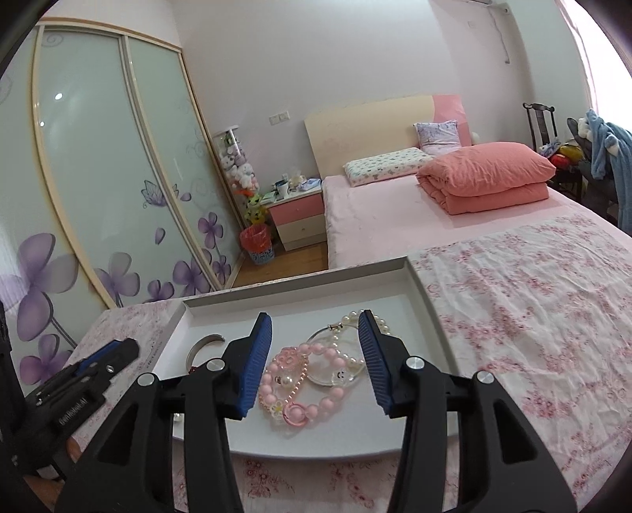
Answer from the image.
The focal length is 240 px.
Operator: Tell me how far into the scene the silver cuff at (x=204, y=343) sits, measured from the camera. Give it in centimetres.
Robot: 27.9
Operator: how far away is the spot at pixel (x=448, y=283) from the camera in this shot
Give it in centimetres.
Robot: 25.7
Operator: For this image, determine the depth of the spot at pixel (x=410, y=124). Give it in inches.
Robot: 69.6
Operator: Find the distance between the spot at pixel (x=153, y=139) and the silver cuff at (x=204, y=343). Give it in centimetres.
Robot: 151.9
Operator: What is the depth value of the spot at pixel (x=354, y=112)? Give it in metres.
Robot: 1.771
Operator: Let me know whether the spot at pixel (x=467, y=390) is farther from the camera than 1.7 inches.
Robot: Yes
